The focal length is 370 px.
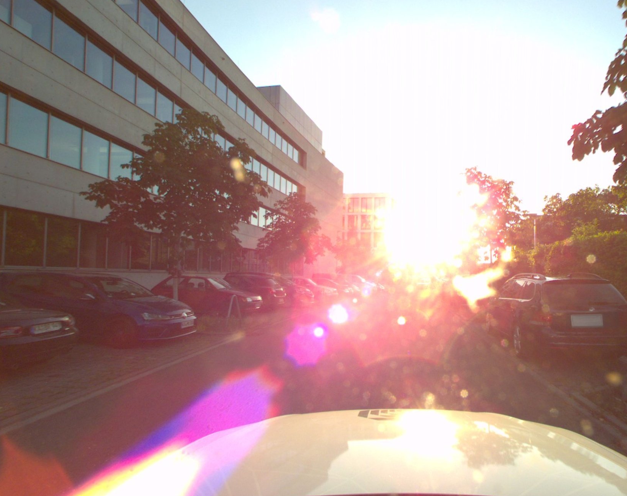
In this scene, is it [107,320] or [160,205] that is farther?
[160,205]

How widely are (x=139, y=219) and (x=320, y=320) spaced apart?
595 cm

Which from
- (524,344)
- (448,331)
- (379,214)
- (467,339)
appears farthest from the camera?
(379,214)

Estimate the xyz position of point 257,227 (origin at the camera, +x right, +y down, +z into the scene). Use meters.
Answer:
(-3.88, -1.45, 29.07)

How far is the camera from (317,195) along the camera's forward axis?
4140 centimetres

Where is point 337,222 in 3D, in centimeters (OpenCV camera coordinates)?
(333, -311, 4736)

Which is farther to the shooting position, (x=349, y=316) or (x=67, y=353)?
(x=349, y=316)

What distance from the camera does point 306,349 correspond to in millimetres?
7652

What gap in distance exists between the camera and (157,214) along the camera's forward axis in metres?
12.2

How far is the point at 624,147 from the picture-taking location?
380 cm

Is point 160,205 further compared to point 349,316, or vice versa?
point 349,316

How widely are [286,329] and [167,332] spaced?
344 cm

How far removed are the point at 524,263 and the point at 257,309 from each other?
16063mm

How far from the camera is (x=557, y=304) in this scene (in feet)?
16.7

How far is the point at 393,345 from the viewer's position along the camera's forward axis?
304 inches

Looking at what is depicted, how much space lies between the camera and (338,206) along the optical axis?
157 feet

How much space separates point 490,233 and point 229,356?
332 inches

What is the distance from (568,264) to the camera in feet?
40.1

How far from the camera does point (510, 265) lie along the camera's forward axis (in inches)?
864

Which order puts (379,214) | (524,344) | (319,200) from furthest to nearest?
(379,214)
(319,200)
(524,344)

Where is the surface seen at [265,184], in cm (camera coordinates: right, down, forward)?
(-128, -185, 1157)

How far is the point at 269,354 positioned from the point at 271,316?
6.90 m

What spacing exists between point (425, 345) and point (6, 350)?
21.7 ft
